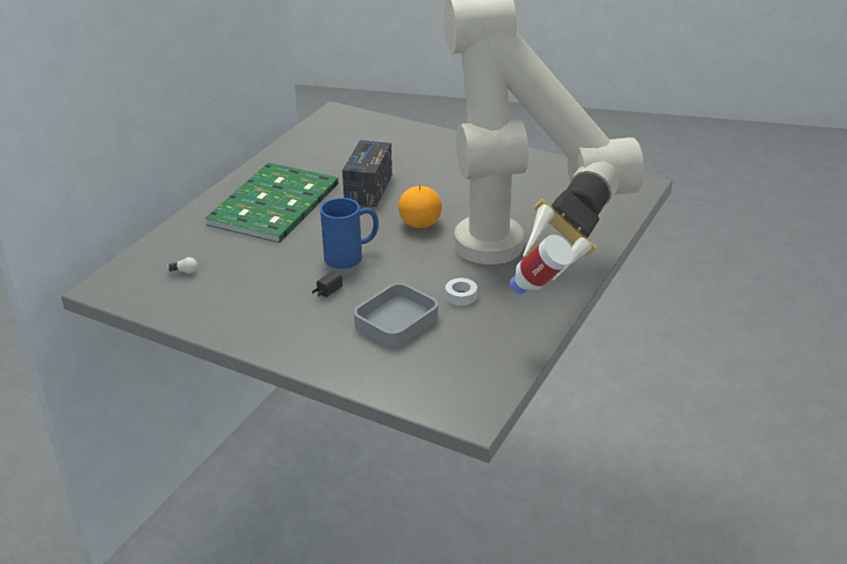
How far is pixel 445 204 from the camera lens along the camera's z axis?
2042 millimetres

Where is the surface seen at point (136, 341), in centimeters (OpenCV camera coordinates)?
(-59.0, 12.2, 218.7)

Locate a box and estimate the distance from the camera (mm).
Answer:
(368, 172), 1995 mm

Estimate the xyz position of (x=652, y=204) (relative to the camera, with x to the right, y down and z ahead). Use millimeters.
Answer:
(437, -149, 2035)

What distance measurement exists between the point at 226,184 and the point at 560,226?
753mm

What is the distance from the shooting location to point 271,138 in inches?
95.74

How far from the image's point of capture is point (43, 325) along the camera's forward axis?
6.341 ft

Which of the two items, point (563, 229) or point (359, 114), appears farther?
point (359, 114)

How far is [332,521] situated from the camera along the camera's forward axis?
238.4 centimetres

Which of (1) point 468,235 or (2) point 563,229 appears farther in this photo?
(1) point 468,235

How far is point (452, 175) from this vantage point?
213.2 cm

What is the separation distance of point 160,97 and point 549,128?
0.774m

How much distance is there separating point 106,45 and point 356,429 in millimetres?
1150

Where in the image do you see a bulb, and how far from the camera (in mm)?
[183,265], 1839 mm

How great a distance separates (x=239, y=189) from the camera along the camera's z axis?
2063mm

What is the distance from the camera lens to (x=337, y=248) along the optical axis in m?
1.841

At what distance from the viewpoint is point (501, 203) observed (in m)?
1.829

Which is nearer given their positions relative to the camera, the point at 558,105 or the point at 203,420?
the point at 558,105

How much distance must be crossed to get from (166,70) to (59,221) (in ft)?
1.208
